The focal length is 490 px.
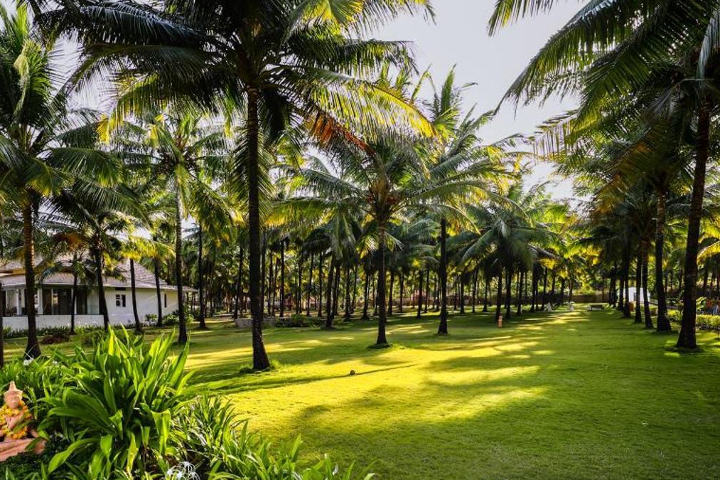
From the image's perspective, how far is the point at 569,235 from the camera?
113ft

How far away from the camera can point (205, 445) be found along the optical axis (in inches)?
166

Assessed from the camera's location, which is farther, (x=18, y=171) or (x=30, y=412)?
(x=18, y=171)

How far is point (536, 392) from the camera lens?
344 inches

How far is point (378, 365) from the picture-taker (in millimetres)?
12926

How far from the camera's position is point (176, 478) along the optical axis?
3.37 m

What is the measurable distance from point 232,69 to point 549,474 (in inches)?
409

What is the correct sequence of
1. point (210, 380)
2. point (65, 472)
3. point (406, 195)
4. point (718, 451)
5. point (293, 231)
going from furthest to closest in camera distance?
point (293, 231) > point (406, 195) > point (210, 380) > point (718, 451) > point (65, 472)

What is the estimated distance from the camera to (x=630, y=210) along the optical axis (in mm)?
24222

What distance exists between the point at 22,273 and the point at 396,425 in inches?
1185

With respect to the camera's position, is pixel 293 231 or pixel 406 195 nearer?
pixel 406 195

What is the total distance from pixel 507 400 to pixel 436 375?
2.98 meters

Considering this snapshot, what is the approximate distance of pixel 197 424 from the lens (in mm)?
4739

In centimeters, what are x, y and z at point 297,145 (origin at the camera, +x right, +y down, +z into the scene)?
(-188, -239, 1420)

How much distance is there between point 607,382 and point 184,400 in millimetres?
8129

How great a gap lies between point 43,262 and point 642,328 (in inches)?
1115

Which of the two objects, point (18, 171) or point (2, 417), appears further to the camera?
point (18, 171)

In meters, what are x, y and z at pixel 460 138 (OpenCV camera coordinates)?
(3.69, -3.63, 21.27)

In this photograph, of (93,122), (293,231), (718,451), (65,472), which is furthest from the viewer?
(293,231)

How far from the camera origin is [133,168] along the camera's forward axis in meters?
19.1

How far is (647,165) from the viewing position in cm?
1328

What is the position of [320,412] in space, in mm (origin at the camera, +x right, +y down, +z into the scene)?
(-678, 2808, 7461)

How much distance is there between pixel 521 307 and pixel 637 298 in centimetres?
1427
